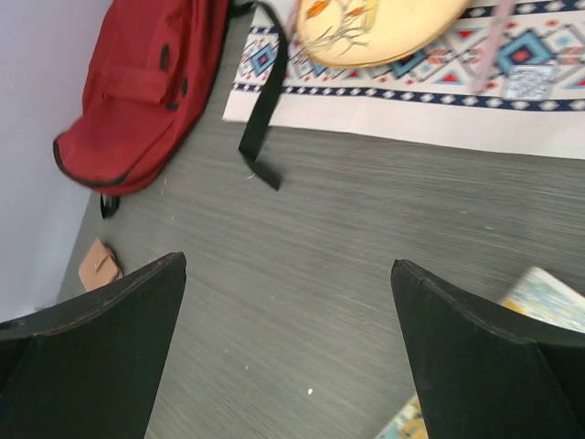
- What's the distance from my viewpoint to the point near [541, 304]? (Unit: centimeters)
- Approx. 20.6 centimetres.
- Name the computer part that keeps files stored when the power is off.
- The storage drive
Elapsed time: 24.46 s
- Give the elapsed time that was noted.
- 24.46 s
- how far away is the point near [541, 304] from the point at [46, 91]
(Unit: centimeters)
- Approx. 79.3 centimetres.
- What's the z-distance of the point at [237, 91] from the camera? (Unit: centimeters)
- Approx. 46.4 centimetres.
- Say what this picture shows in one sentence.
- A gripper's two dark fingers are over a grey wood-grain surface with a red bag, a patterned cloth and a few other items around it.
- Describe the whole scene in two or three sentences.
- A grey wood-grain surface fills most of the view, with two dark gripper fingers reaching in from the bottom corners. A red bag with a black strap lies at the upper left beside a pale wall, and a white cloth with a colourful geometric pattern runs along the top under a pale yellow rounded object. A small brown item sits near the wall, and part of a patterned yellow and pale blue item shows at the lower right.
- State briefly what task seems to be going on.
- The open gripper is over the surface, perhaps about to handle one of the items, but the exact task isn't clear.
